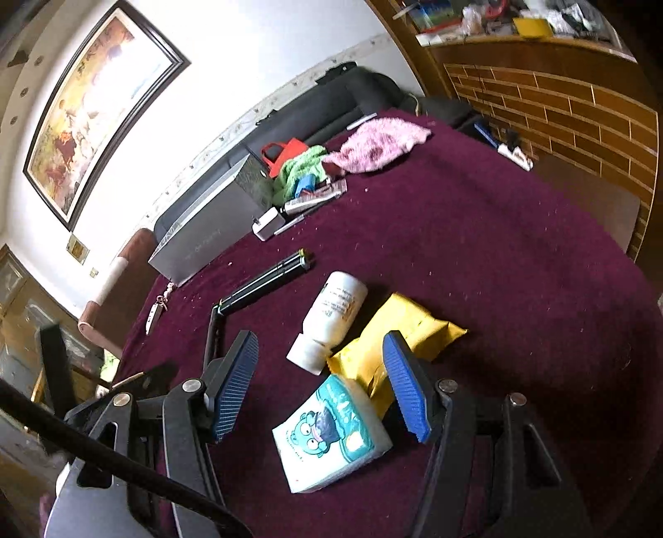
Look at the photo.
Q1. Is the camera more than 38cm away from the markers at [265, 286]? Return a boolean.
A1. False

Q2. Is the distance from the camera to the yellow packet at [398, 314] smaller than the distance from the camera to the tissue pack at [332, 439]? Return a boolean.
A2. False

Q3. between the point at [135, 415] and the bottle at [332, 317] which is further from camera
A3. bottle at [332, 317]

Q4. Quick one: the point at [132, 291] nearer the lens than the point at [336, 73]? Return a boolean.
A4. False

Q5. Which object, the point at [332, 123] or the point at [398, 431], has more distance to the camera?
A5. point at [332, 123]

